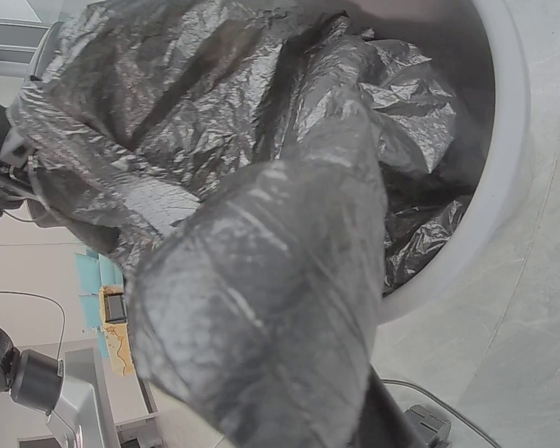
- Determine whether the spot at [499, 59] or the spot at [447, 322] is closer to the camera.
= spot at [499, 59]
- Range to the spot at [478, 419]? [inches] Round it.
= 11
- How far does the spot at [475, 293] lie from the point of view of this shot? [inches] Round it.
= 11
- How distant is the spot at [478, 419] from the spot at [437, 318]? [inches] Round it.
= 6
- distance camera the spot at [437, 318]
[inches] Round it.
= 13
